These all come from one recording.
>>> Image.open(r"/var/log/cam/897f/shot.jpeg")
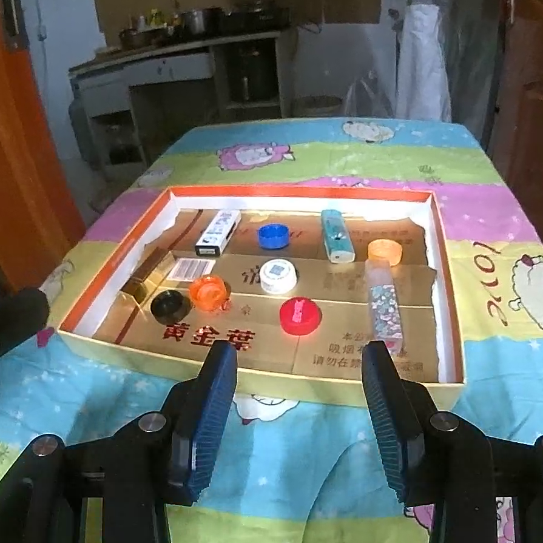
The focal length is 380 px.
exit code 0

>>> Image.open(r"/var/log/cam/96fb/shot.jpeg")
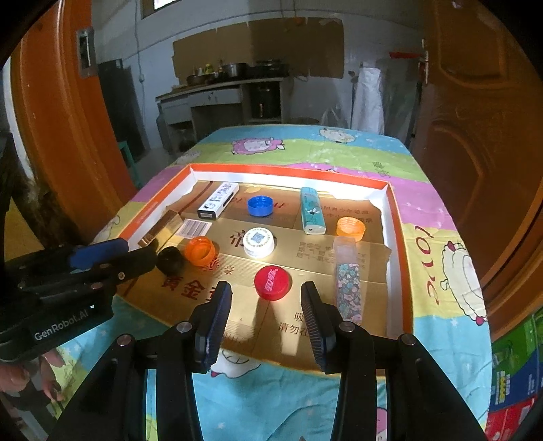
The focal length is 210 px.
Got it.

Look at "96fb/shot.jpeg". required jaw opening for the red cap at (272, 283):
0.03 m
